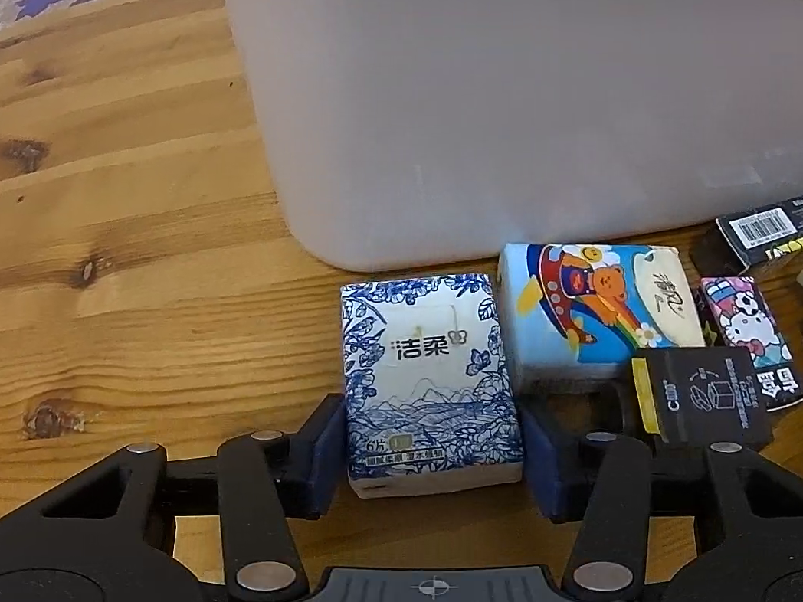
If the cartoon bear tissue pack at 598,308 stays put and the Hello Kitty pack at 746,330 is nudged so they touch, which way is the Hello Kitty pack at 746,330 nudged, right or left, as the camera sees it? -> Left.
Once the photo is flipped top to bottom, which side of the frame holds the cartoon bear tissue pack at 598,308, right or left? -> Right.
